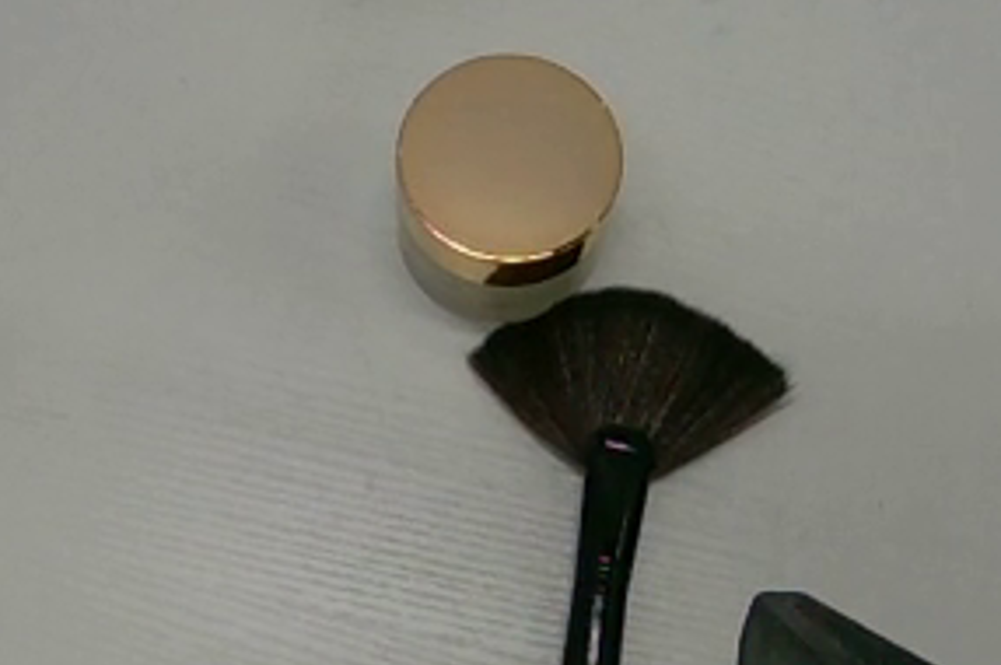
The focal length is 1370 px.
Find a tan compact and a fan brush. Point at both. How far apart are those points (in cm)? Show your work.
Tan compact: at (512, 176), depth ~ 32.7 cm
Fan brush: at (586, 649), depth ~ 33.8 cm
Gap across the image ~ 11.6 cm
Depth gap = 33.8 - 32.7 = 1.1 cm
Distance = sqrt(gap across the image**2 + depth gap**2) = sqrt(11.6**2 + 1.1**2) = 11.7 cm
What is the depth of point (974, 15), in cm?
38.3
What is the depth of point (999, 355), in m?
0.360
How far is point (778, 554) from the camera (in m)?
0.350
